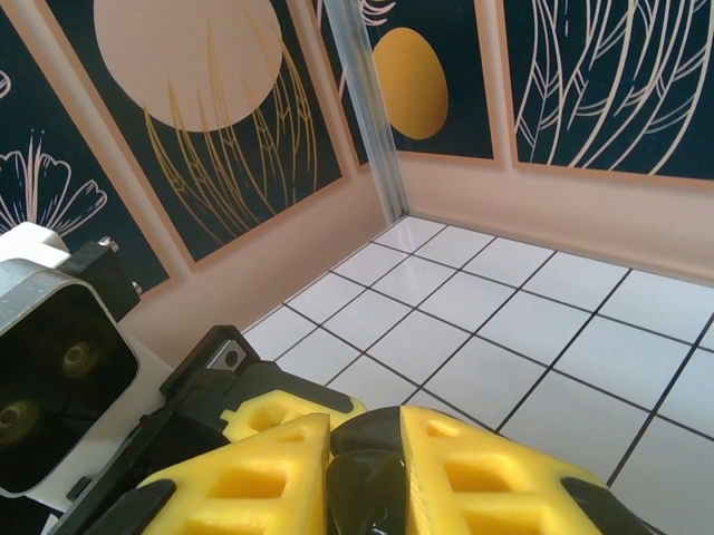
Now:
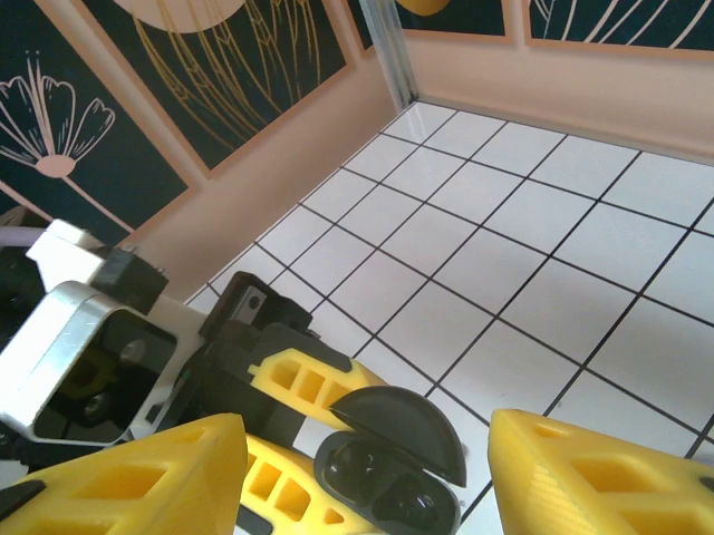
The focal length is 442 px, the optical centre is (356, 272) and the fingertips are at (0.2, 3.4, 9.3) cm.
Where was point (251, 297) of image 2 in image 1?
[229, 351]
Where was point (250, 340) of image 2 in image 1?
[226, 383]
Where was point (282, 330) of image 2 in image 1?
[269, 370]
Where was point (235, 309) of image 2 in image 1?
[210, 362]
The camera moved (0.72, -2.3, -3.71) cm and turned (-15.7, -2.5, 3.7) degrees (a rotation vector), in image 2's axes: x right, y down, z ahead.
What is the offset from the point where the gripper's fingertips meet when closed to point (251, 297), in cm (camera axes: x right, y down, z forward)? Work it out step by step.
Match in image 1: (229, 351)
Lens distortion: small
Without the rotation = (229, 351) rotated by (15.7, 2.5, -3.7) degrees = (253, 236)
Shift in y = 236 - 297 = -61 px
Pixels from centre = 236 - 272 = -36 px
Depth = (focal length · move down - pixels from centre · move ahead) / shift = (442 · (-2.3) - (-36) · (-3.71)) / (-61) = (-1016.6 - 133.56) / (-61) = -1150.16 / (-61) = 18.9 cm
Right of the camera = (x - centre x) · depth / focal length = (251 - 356) · 18.9 / 442 = -4.5 cm
Down from the camera = (y - centre y) · depth / focal length = (297 - 272) · 18.9 / 442 = 1.1 cm
Offset = (right, down, depth) - fingertips = (-4.5, 1.1, 18.9) - (0.2, 3.4, 9.3) = (-4.7, -2.3, 9.6) cm
Between the fingers? no
